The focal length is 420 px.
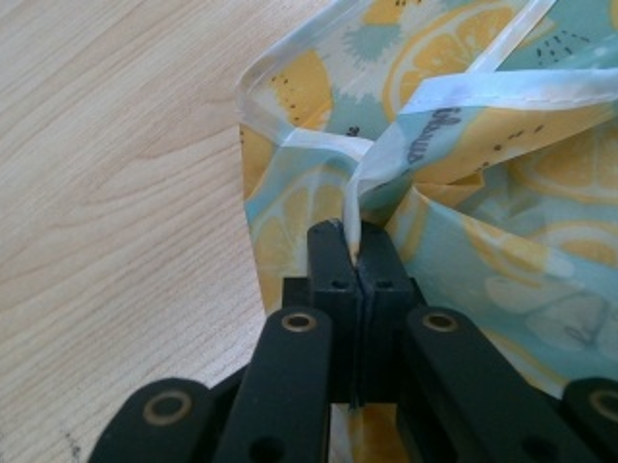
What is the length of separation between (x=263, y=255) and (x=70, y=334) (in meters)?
0.067

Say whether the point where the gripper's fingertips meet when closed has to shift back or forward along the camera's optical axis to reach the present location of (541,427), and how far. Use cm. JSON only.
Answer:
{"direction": "back", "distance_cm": 6.4}

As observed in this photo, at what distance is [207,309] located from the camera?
12.0 centimetres

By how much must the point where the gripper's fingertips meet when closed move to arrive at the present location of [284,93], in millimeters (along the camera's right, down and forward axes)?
(-14, -50, 14)

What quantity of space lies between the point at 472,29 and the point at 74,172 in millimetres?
137

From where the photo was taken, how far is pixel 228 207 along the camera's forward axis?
0.421 feet

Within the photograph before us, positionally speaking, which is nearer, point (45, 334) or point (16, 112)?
point (45, 334)

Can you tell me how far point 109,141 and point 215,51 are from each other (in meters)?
0.049

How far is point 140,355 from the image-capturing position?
0.119 m

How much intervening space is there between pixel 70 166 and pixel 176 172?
0.134ft

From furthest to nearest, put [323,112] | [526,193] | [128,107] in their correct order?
[128,107] > [323,112] > [526,193]

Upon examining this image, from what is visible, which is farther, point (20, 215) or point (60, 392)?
point (20, 215)

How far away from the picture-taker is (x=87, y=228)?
0.442 ft

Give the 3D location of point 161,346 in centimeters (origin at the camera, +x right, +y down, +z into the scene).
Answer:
(-4.2, 3.3, 11.9)

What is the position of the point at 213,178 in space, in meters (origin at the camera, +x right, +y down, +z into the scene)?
(-0.030, -0.017, 0.133)

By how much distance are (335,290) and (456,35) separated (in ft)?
0.316

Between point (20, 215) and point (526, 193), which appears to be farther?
point (20, 215)

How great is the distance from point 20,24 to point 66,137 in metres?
0.066

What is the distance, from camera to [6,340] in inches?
5.01

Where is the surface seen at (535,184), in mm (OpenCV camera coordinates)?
(55, -11, 102)

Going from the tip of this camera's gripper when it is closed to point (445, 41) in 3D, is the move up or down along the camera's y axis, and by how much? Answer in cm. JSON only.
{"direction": "up", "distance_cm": 6.6}

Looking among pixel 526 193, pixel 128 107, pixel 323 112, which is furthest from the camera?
pixel 128 107

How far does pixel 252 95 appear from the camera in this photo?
0.427 ft

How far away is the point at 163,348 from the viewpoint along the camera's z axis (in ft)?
0.389

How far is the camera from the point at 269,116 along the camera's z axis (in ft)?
0.406

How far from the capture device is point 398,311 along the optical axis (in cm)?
7.6

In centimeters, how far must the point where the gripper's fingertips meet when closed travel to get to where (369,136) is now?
3.6
